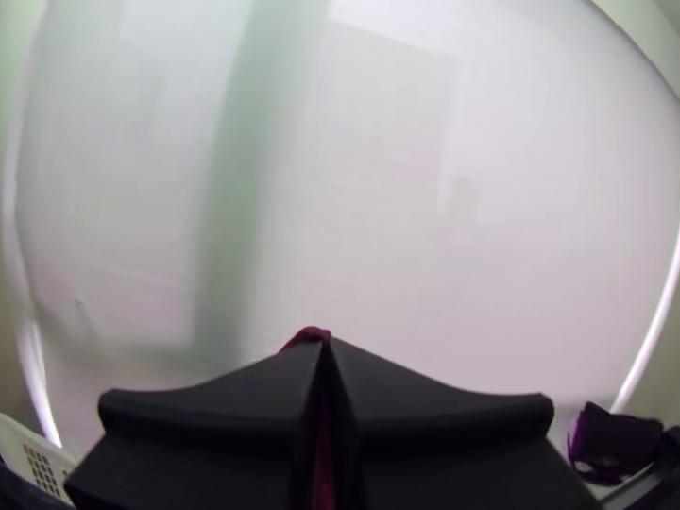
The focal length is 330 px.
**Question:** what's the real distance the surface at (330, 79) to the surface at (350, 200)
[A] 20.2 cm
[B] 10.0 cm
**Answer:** [A]

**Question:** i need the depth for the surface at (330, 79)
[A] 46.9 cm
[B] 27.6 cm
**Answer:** [A]

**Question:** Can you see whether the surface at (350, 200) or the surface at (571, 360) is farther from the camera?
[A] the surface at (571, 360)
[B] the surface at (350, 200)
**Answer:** [A]

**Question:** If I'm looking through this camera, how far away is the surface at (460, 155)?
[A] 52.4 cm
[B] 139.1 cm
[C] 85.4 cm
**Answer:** [A]

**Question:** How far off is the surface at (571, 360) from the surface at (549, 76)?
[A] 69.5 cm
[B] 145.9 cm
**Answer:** [A]

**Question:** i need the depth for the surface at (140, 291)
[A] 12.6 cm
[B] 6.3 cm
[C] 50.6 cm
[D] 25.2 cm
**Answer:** [C]

